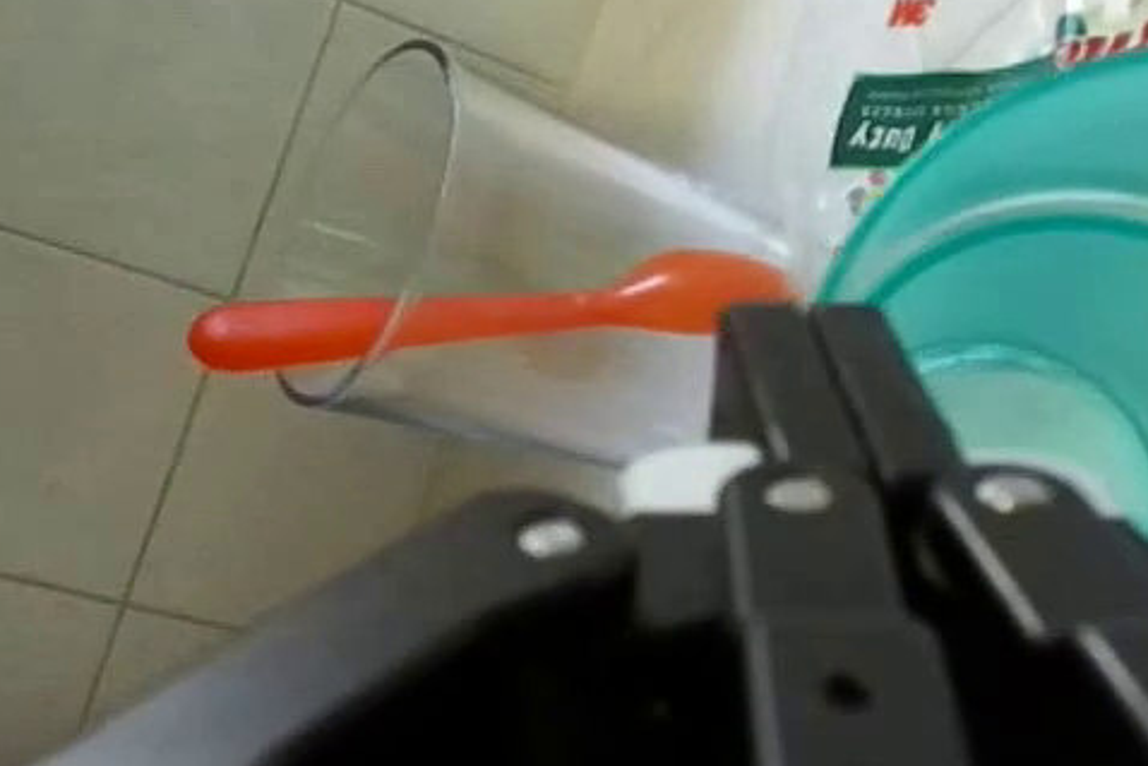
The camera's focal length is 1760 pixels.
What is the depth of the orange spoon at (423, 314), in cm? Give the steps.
True size: about 14.7 cm
Edges: (187, 334), (783, 284)
Size in pixels = sqrt((783 - 187)^2 + (334 - 284)^2) = 598 px
Distance = focal length * true size / size in pixels = 1760 * 14.7 / 598 = 43.3 cm
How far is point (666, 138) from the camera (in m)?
0.567
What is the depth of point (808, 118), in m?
0.500
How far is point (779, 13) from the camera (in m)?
0.530
